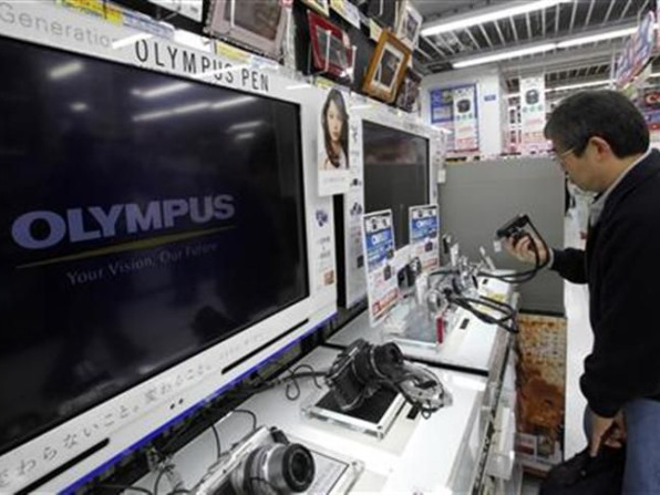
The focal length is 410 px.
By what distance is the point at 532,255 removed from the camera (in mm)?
2006

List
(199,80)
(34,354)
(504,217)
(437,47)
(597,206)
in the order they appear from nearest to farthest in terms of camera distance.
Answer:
(34,354)
(199,80)
(597,206)
(504,217)
(437,47)

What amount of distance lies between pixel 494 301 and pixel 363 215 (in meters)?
0.88

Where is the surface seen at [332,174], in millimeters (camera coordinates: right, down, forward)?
(8, -251, 1403)

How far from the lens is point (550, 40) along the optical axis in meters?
5.60

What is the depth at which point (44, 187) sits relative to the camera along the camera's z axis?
630 mm

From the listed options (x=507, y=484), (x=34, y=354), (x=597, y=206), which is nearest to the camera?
(x=34, y=354)

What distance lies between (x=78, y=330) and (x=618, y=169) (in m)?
1.54

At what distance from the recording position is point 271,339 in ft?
3.81

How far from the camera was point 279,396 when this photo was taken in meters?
1.26

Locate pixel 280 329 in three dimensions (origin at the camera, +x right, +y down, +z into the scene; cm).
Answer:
(-15, 24, 119)

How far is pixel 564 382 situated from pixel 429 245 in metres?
1.18

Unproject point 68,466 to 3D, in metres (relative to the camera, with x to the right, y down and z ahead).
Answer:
(-0.44, 0.37, 0.67)

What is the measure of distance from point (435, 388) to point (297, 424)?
42cm

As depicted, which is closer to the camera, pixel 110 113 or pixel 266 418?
pixel 110 113

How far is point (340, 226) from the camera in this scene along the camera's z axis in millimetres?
1606

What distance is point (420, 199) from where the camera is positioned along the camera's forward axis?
243cm

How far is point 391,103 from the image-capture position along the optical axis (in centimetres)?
240

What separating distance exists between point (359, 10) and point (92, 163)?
177 cm

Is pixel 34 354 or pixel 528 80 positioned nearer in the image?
pixel 34 354

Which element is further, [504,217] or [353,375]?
[504,217]

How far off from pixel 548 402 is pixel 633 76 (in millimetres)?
4691

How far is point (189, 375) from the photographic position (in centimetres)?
90
